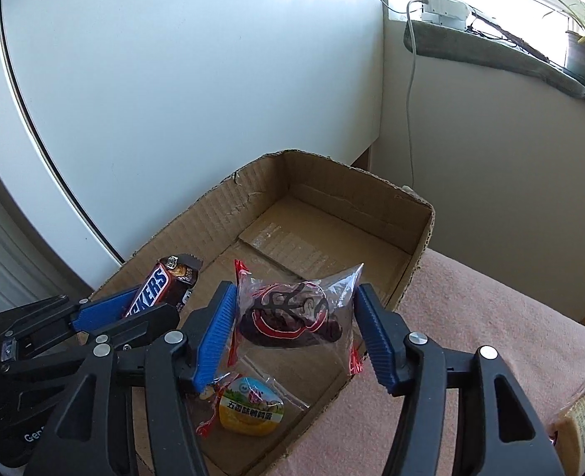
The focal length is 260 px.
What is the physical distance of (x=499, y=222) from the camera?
1.563 ft

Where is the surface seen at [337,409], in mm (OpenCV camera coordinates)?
(30, 118, 145)

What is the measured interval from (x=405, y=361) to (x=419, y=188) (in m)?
0.616

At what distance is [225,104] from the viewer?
0.224m

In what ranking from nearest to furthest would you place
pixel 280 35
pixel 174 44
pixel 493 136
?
pixel 174 44, pixel 280 35, pixel 493 136

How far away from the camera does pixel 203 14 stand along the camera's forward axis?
14.9 centimetres

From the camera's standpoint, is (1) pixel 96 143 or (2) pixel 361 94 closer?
(1) pixel 96 143

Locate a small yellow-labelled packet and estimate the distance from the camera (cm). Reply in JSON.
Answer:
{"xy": [251, 411], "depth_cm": 12.9}

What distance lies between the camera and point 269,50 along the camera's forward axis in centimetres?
22.8

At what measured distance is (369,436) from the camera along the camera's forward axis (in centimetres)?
12.8

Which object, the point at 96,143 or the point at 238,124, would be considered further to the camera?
the point at 238,124

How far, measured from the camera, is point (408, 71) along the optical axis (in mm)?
421

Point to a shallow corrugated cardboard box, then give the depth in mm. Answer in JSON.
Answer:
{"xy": [326, 226], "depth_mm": 245}

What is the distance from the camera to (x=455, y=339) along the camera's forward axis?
6.31 inches

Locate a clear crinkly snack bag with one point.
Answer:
(293,314)

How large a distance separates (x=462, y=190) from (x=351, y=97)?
34.7 centimetres

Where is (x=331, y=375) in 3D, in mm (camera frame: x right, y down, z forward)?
(27, 97, 160)

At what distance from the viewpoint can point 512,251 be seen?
0.489 meters

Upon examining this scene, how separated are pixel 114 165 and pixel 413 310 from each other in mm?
267

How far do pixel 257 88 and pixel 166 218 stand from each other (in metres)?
0.169
